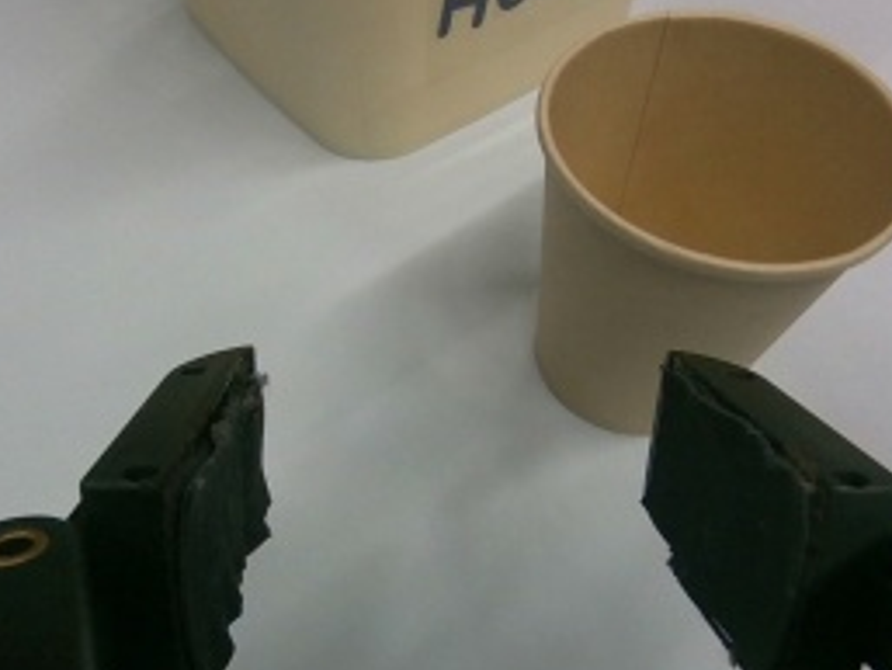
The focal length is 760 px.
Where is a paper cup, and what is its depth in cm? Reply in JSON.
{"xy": [734, 144], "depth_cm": 18.1}
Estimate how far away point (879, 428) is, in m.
0.201
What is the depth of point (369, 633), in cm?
17.8
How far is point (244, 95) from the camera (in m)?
0.281
